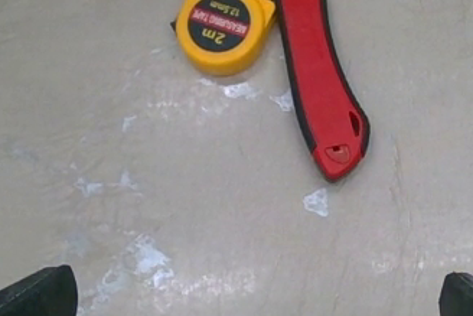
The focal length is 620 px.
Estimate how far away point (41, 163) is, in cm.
40.7
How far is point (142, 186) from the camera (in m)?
0.40
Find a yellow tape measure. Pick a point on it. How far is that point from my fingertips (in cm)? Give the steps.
Where the fingertips would meet: pixel (256, 282), depth: about 14.8 cm
Yellow tape measure: pixel (227, 16), depth: about 39.4 cm
Ahead = object depth - fingertip depth = 39.4 - 14.8 = 24.6 cm
Right of the fingertips: about -3.1 cm
Down from the fingertips: about -12.7 cm
Distance = sqrt(ahead^2 + right^2 + down^2) = sqrt(24.6^2 + (-3.1)^2 + (-12.7)^2) = 27.9 cm
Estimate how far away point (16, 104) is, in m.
0.42
